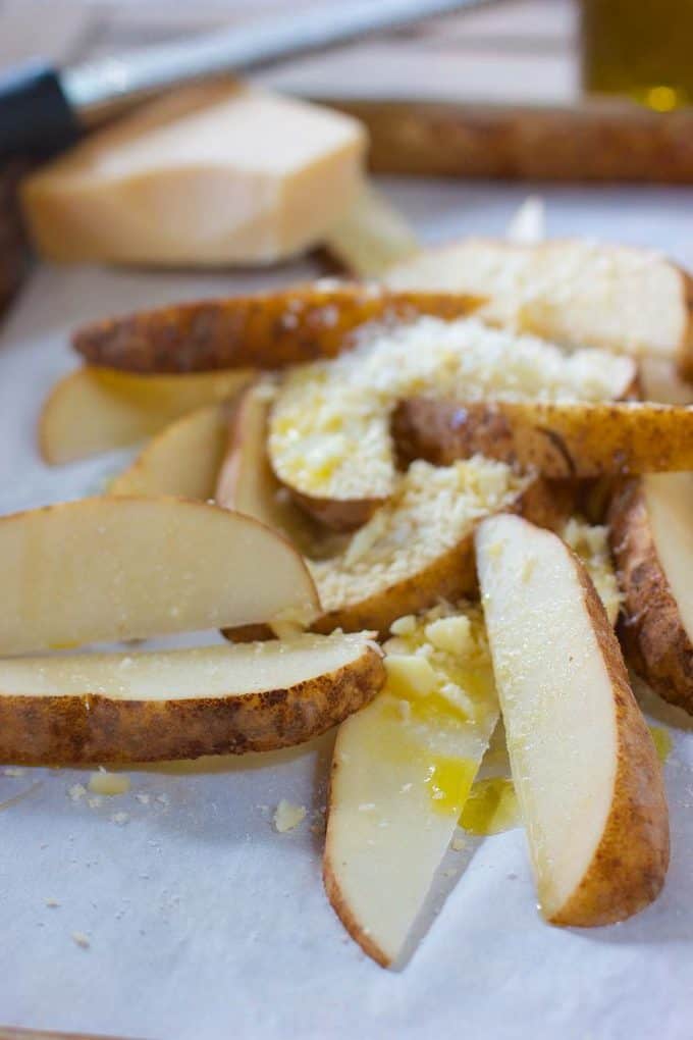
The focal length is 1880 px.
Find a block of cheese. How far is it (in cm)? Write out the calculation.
Location: (200, 183)
Opposite edges: (24, 210), (362, 154)
Size in pixels = √((362 - 24)² + (210 - 154)²) = 343 px
Real size ≈ 10.2 cm
Distance from the camera = focal length × real size / size in pixels = 1880 × 10.2 / 343 = 55.9 cm
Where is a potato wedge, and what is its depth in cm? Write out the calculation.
Location: (572, 731)
Opposite edges: (519, 519), (619, 919)
Size in pixels = √((619 - 519)² + (919 - 519)²) = 412 px
Real size ≈ 7.7 cm
Distance from the camera = focal length × real size / size in pixels = 1880 × 7.7 / 412 = 35.1 cm
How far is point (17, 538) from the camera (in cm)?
39.0
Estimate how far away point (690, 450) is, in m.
0.401
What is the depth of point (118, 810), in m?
0.375
